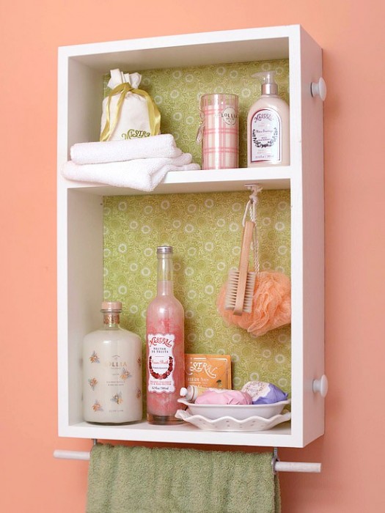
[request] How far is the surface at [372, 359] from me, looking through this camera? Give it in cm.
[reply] It's about 210.4 centimetres away.
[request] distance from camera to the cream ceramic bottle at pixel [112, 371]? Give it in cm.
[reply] Somewhere near 208.0 centimetres.
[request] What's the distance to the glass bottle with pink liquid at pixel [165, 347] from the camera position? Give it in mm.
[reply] Roughly 2080 millimetres.
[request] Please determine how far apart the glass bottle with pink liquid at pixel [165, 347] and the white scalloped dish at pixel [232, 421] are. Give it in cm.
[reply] 18.1 centimetres
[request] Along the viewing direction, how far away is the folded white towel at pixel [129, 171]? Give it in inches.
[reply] Depth: 79.5 inches.
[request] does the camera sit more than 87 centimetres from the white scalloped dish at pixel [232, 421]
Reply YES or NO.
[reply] YES
